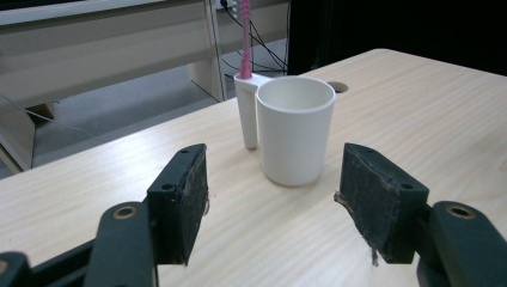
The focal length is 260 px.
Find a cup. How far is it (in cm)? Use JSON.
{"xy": [295, 127], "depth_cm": 22.8}
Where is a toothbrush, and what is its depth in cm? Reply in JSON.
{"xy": [244, 36], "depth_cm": 24.7}
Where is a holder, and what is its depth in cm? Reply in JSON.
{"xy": [248, 110], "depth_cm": 29.9}
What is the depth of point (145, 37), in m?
1.375
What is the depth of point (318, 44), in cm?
142.9
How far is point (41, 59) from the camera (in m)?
1.183
